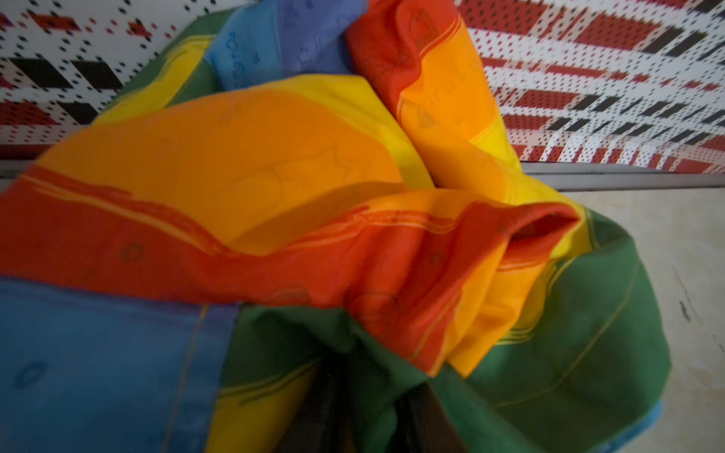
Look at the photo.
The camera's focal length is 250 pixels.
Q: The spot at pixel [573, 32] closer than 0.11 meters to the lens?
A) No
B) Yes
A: A)
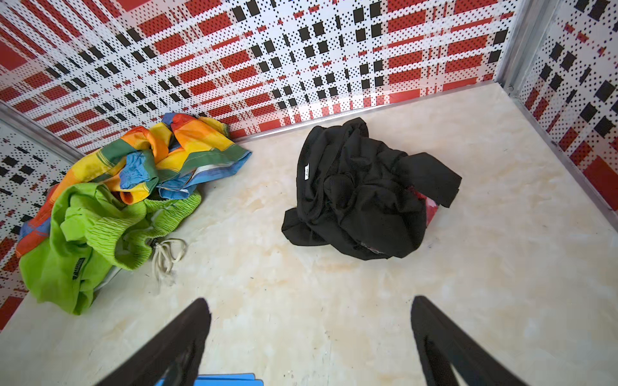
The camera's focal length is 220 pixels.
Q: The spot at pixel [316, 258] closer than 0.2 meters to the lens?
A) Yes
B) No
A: B)
